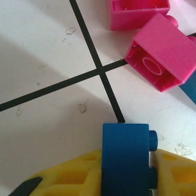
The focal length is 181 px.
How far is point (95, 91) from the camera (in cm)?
10.8
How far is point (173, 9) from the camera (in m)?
0.12
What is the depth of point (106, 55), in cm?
11.2
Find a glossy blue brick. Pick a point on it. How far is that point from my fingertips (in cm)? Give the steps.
Where the fingertips would meet: pixel (127, 158), depth ≈ 9.4 cm
Glossy blue brick: pixel (125, 160), depth ≈ 7.6 cm
Forward = object depth - fingertip depth = 7.6 - 9.4 = -1.8 cm
Right of the fingertips ≈ -0.1 cm
Down from the fingertips ≈ -0.6 cm
Straight-line distance = √(forward² + right² + down²) = √((-1.8)² + (-0.1)² + (-0.6)²) = 1.9 cm
